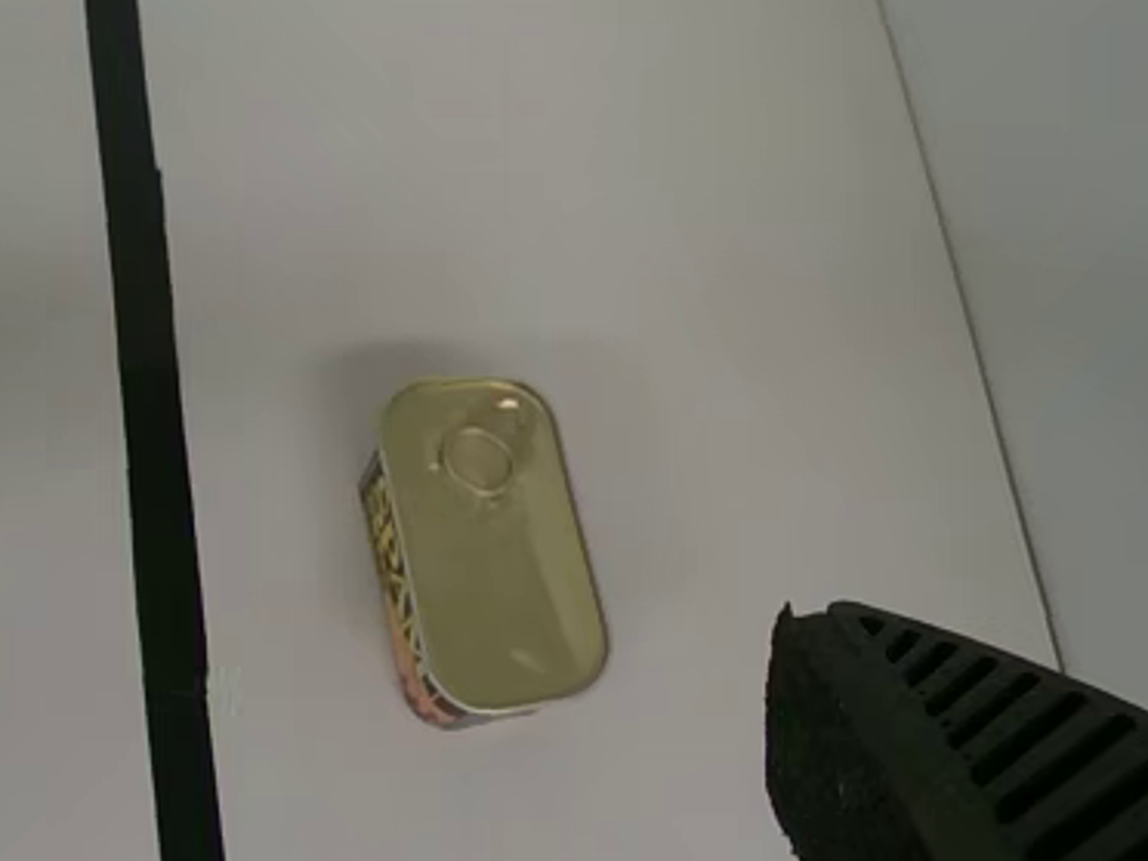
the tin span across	6.1 centimeters
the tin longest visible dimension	10.2 centimeters
